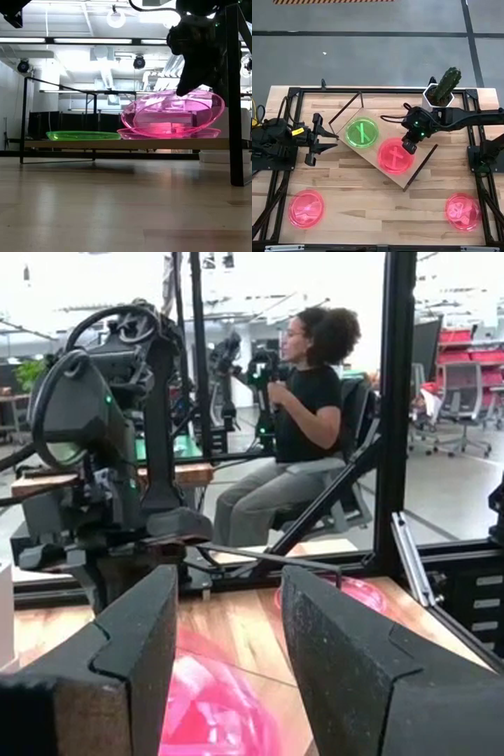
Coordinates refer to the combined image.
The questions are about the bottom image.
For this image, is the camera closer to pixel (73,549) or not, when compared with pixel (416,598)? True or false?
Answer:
True.
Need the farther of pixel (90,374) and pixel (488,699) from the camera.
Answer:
pixel (90,374)
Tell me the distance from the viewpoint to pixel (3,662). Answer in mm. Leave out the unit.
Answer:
515
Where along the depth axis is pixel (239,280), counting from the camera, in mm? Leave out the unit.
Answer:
4707
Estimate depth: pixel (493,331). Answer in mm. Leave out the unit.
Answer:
5566
